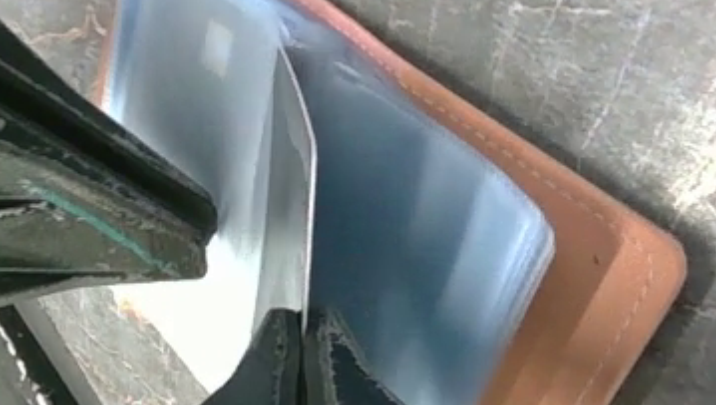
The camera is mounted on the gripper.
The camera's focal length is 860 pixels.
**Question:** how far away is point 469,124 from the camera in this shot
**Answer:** ~5.7 in.

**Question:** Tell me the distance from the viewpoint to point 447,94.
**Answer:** ~5.8 in.

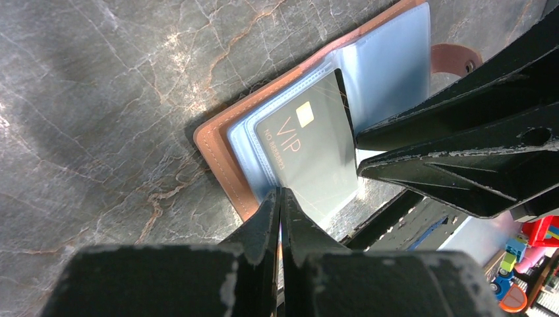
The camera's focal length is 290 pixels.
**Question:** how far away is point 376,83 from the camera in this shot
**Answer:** ~6.4 in.

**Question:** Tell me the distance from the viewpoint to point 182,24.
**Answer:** ~4.0 in.

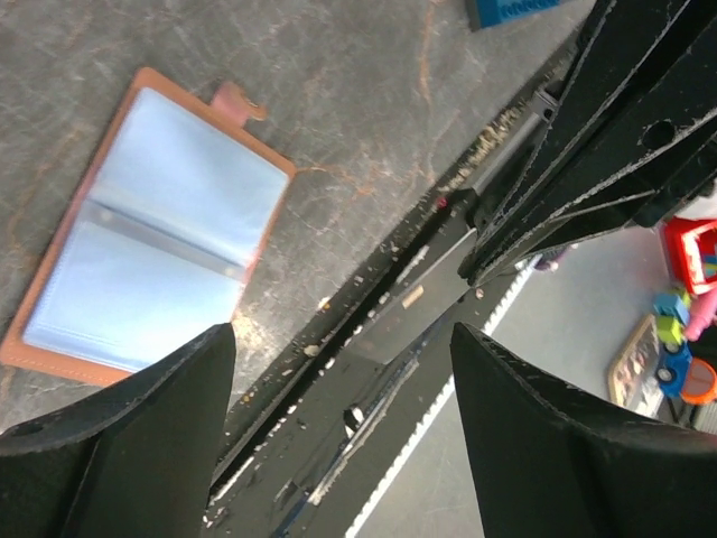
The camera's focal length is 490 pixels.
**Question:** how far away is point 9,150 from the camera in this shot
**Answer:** ~8.4 in.

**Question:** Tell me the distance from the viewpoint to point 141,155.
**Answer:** ~9.4 in.

